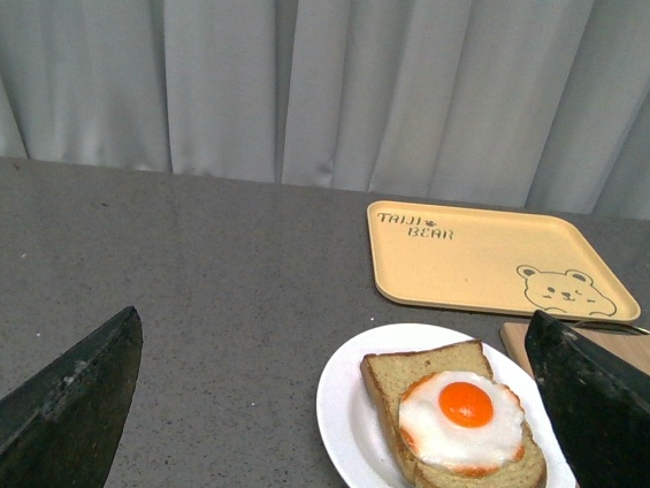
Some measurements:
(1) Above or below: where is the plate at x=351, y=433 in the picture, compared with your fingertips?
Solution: below
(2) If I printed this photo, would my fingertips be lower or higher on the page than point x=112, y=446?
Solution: higher
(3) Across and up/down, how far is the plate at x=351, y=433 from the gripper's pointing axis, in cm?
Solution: 4.0 centimetres right / 24.7 centimetres down
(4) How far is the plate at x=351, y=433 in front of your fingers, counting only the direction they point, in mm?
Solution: 158 millimetres
